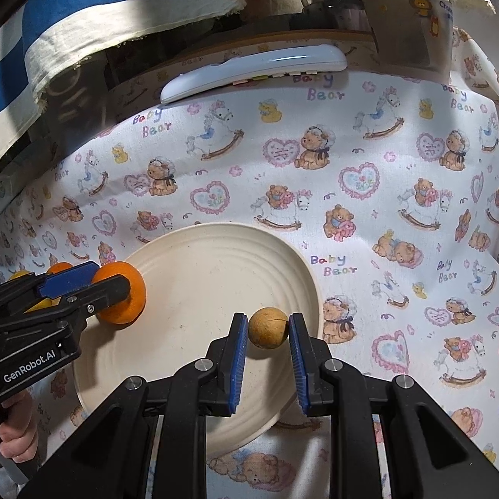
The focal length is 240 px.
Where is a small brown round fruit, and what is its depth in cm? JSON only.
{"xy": [268, 323], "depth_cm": 11.9}
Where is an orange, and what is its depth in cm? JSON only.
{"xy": [124, 312], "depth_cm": 15.4}
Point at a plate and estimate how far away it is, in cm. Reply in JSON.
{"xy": [207, 272], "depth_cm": 19.2}
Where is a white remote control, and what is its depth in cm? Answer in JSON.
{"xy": [279, 61], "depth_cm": 11.2}
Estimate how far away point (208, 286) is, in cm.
18.2
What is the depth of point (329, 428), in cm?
10.0
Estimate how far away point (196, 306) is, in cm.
17.0
